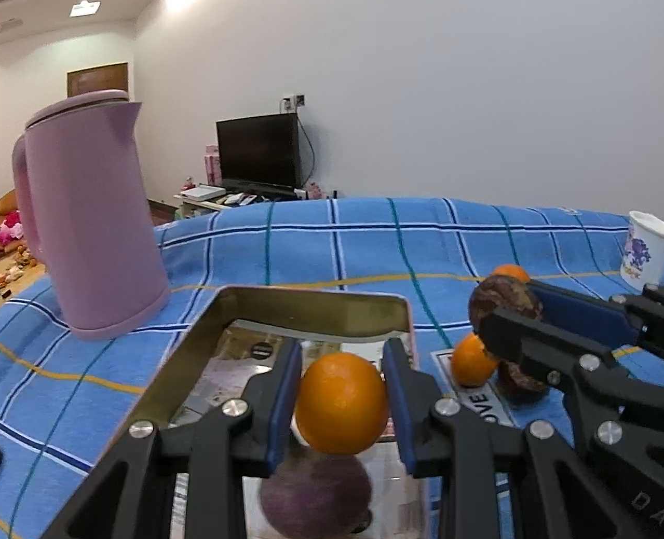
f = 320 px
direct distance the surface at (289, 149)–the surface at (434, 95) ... 843 mm.
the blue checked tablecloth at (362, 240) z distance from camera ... 366 mm.
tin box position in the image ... (315, 303)
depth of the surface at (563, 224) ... 376 mm.
